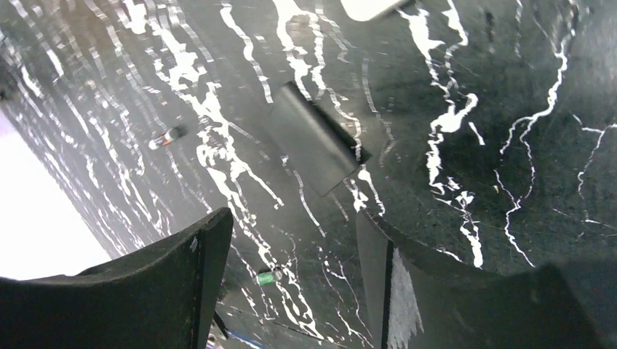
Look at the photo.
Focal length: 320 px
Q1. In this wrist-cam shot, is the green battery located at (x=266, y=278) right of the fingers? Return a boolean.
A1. False

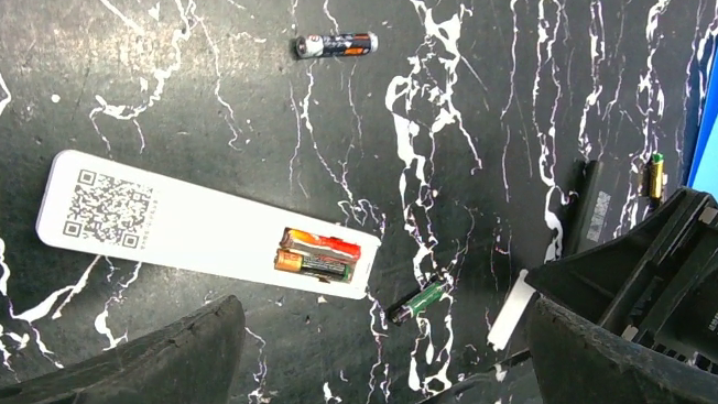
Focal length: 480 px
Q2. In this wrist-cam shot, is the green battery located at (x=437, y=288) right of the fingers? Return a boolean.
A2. True

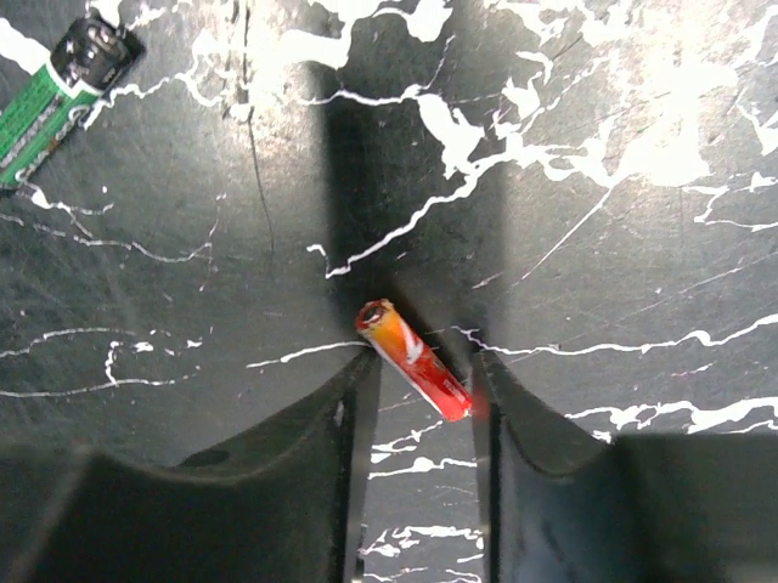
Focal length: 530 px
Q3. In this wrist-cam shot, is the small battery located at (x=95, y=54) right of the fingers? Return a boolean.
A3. False

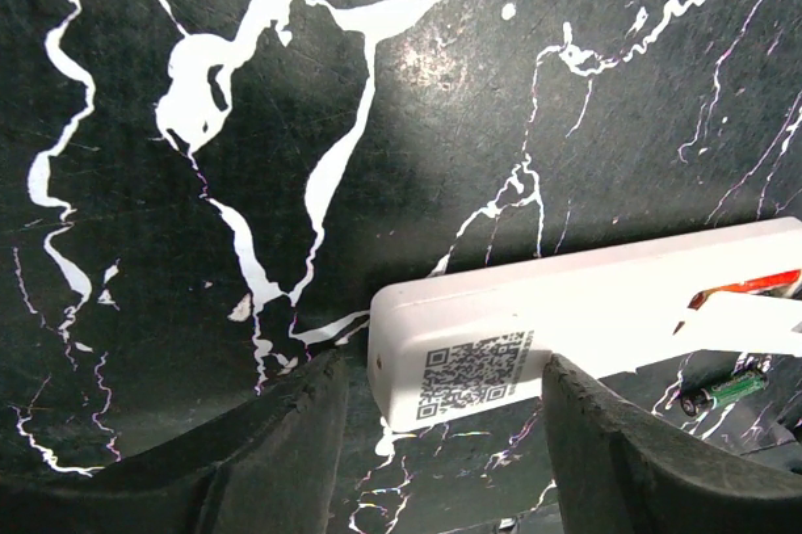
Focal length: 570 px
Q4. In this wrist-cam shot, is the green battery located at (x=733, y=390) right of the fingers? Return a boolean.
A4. True

